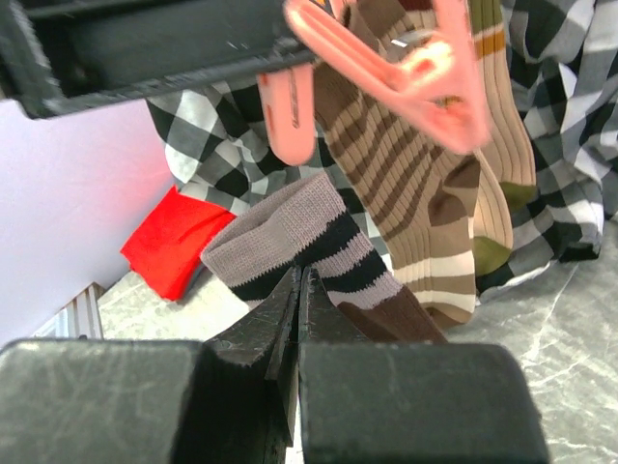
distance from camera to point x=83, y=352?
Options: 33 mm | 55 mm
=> 33 mm
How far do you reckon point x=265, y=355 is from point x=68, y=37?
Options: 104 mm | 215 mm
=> 104 mm
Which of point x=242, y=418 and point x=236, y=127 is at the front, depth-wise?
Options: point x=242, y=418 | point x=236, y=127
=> point x=242, y=418
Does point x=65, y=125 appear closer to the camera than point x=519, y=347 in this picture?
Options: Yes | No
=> No
